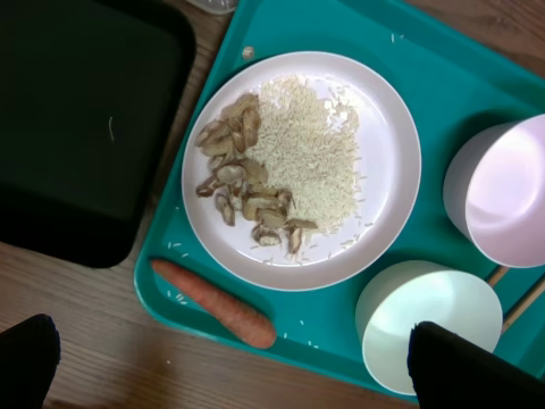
Can you tell if your hand is to the right of the small white bowl at pixel (520, 185)? (Y/N)
N
Centring the teal tray at pixel (467, 91) horizontally in the frame: does it need to travel right or left?
left
Which vertical direction, in this photo, should the gripper move to put distance between itself and the teal tray at pixel (467, 91)?
down
gripper needs to line up with the round white plate at pixel (336, 256) — move left or right?
right
Is it true that advancing the gripper 30 cm would make its fingertips overshoot the round white plate at pixel (336, 256)? (Y/N)
Y
